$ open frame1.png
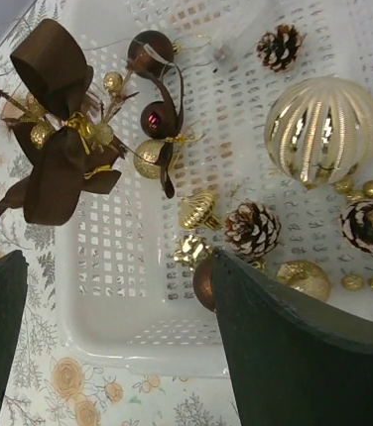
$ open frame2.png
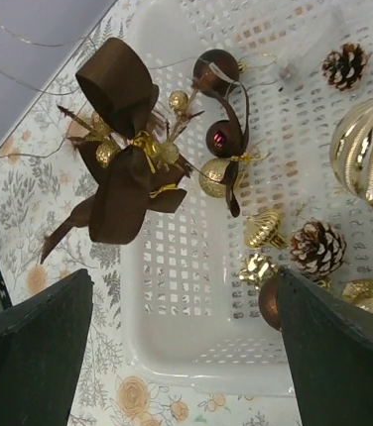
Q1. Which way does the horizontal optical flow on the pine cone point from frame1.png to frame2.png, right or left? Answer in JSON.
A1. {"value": "right"}

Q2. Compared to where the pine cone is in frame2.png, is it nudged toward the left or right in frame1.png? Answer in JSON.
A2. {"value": "left"}

